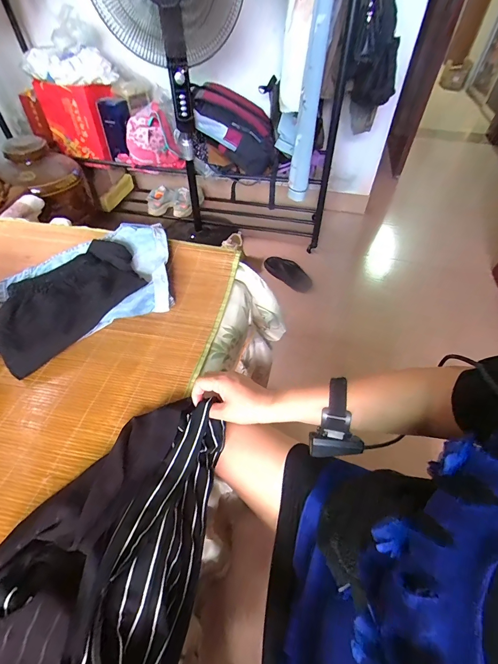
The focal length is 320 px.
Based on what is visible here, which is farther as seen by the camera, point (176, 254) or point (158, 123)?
point (158, 123)

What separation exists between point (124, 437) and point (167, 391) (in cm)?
9.7

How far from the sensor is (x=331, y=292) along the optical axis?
161.3cm

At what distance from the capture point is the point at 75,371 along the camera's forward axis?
0.539m

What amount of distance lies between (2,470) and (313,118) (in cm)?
115.5

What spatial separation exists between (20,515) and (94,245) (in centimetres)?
49.2

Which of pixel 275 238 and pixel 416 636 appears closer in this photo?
pixel 416 636

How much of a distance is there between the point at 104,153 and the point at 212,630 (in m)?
1.819

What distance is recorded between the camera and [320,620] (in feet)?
1.116

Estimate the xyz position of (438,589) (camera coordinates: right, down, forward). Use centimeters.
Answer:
(11.3, 15.3, 18.9)

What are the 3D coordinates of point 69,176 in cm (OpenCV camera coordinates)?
(-77.2, -66.7, 136.7)

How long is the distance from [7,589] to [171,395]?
27.1cm

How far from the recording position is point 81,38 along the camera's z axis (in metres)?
1.294

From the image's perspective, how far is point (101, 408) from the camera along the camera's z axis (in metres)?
0.494

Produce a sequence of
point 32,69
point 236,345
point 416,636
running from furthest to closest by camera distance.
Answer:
point 32,69 > point 236,345 > point 416,636

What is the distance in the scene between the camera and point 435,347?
186.0cm

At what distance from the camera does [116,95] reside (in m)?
1.421

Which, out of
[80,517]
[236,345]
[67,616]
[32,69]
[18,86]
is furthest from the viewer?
[18,86]

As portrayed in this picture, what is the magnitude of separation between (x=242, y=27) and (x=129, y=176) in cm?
93.4

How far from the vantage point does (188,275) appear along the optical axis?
0.695 m

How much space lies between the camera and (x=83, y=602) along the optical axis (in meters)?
0.311

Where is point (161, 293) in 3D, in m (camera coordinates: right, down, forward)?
(-0.166, -0.074, 0.604)

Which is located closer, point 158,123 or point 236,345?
point 236,345
